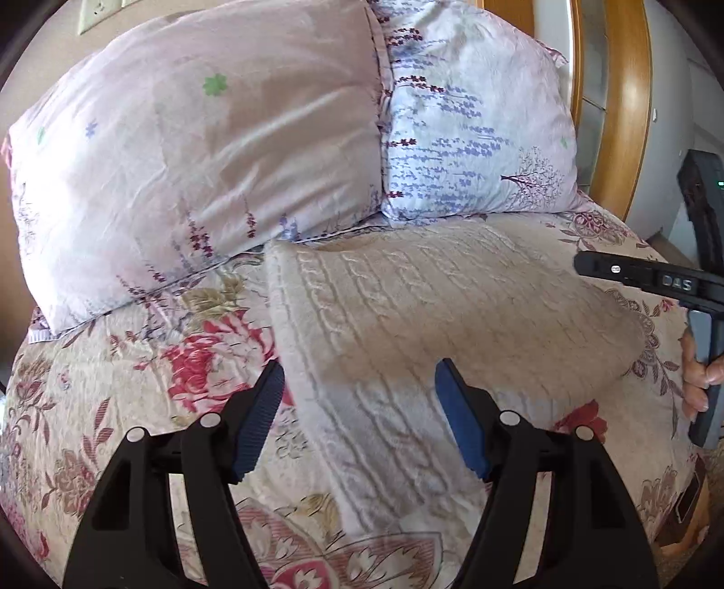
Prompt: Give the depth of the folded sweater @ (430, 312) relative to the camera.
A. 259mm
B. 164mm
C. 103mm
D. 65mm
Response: B. 164mm

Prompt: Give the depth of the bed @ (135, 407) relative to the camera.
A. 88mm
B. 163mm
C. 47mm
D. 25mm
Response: B. 163mm

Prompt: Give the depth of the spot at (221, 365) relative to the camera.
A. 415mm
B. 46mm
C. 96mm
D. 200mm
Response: D. 200mm

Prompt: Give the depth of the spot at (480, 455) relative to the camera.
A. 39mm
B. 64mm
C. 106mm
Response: B. 64mm

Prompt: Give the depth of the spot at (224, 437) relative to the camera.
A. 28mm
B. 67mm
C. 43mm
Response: B. 67mm

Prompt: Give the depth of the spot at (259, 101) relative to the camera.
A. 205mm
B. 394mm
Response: A. 205mm

